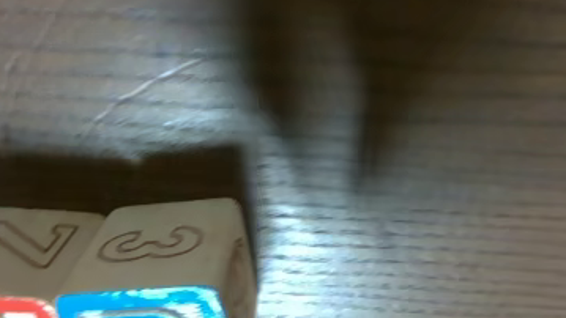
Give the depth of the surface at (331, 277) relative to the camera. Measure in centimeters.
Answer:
around 12.2 cm
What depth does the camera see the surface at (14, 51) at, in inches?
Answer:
around 4.1 in
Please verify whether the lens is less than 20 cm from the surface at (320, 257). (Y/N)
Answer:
Y
